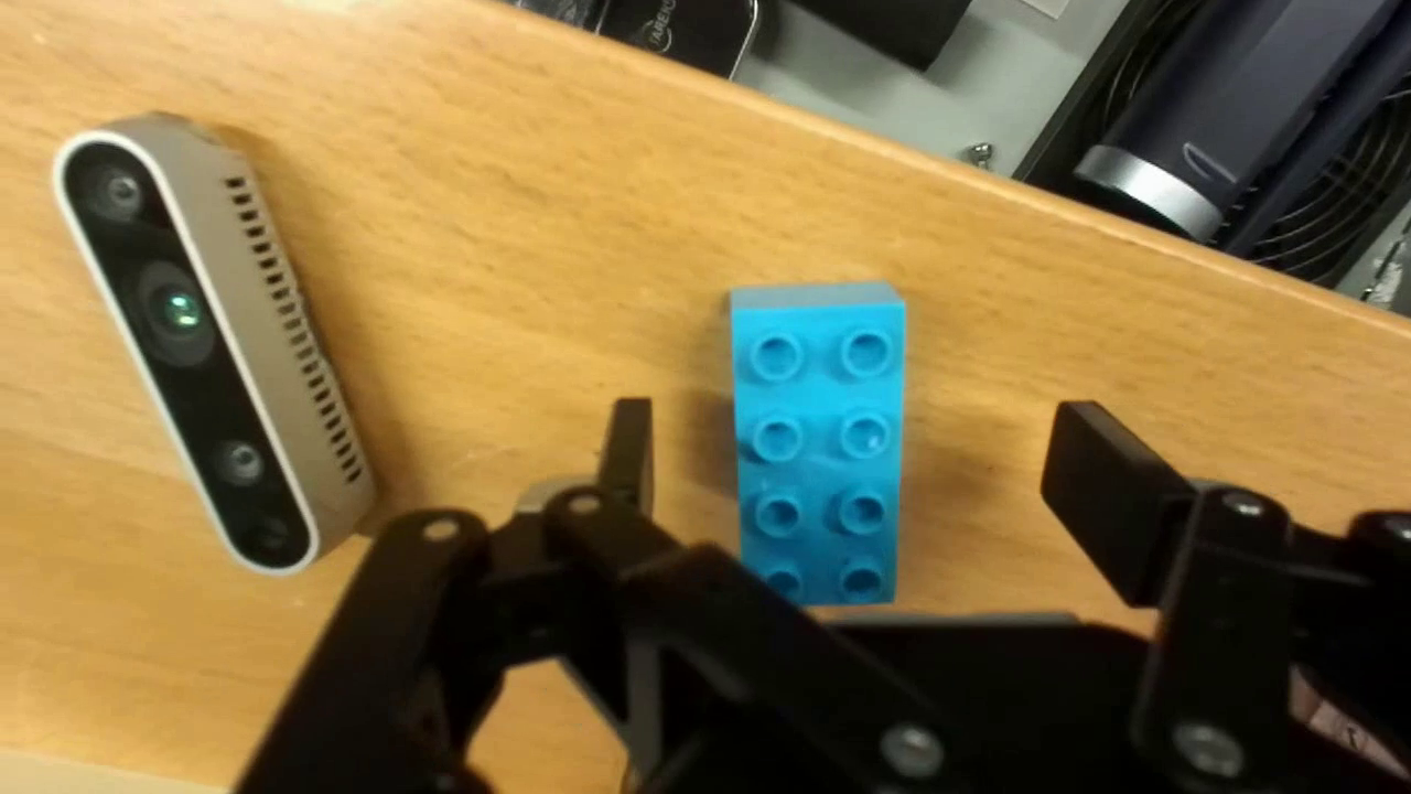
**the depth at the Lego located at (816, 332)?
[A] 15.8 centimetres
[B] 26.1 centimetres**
[A]

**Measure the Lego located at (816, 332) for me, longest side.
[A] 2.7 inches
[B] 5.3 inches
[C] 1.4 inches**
[A]

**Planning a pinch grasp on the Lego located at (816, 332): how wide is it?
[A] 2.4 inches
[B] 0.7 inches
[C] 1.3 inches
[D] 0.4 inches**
[C]

